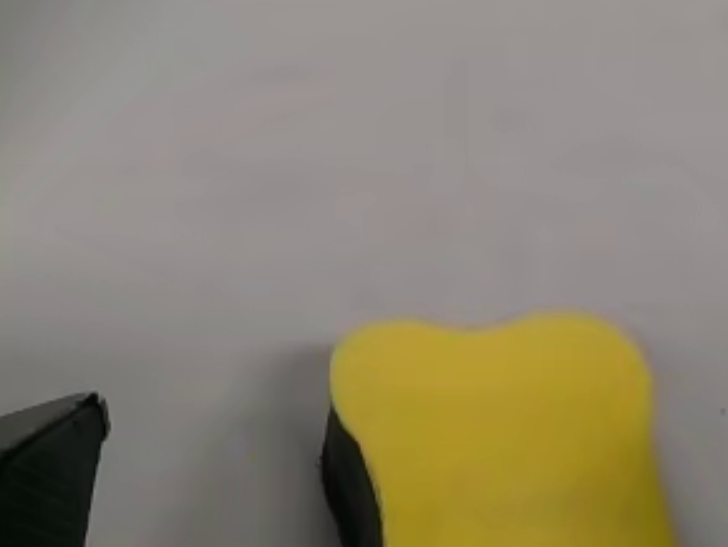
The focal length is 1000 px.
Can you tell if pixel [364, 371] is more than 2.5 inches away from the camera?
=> yes
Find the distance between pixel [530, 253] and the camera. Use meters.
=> 0.154 meters
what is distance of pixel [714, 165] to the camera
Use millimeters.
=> 168 millimeters
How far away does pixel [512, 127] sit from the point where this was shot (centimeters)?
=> 17.0 centimeters
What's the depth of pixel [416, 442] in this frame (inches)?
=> 4.5 inches
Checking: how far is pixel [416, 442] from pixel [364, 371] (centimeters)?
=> 1.1 centimeters
